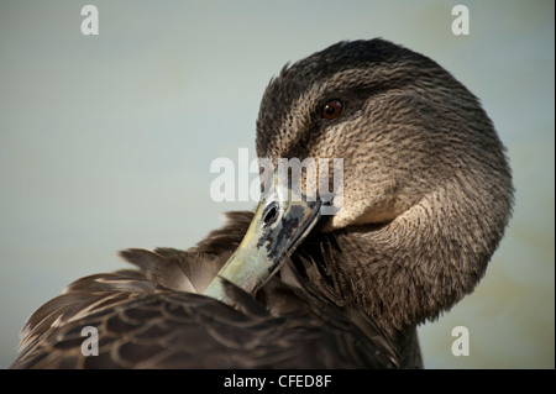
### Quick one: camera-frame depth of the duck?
0.254 m

